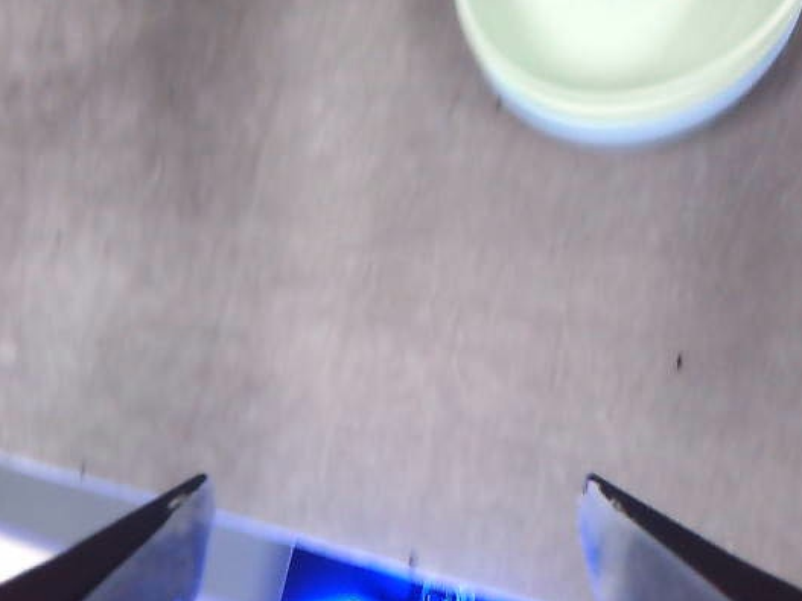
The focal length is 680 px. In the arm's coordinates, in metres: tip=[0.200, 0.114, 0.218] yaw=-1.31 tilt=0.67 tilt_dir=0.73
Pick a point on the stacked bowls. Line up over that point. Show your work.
Stacked bowls: pixel (630, 58)
Going straight down, the gripper lands at: (543, 503)
Error right in the picture ≈ 0.052 m
Error up in the picture ≈ 0.210 m
Picture right, in the arm's axes = (cos(yaw), sin(yaw)) = (cos(-1.31), sin(-1.31)) = (0.258, -0.966)
Picture up, in the arm's axes = (-sin(yaw), cos(yaw)) = (0.966, 0.258)
Move = error right × picture right + error up × picture up = 0.052 × (0.258, -0.966) + 0.210 × (0.966, 0.258) = (0.216, 0.004) m
Goal = tip + move = (0.200, 0.114) + (0.216, 0.004) = (0.416, 0.118) m
Distance to move = √(0.216² + 0.004²) = 0.216 m
Lined up to begin with (within 0.02 m)? 0.216 ≥ 0.02, so no
